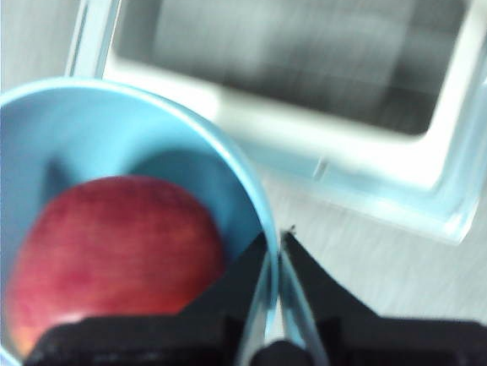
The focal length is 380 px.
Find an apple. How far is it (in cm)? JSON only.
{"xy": [124, 245], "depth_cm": 12.4}
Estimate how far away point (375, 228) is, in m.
0.265
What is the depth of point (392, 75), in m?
0.256
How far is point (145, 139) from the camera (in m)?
0.156
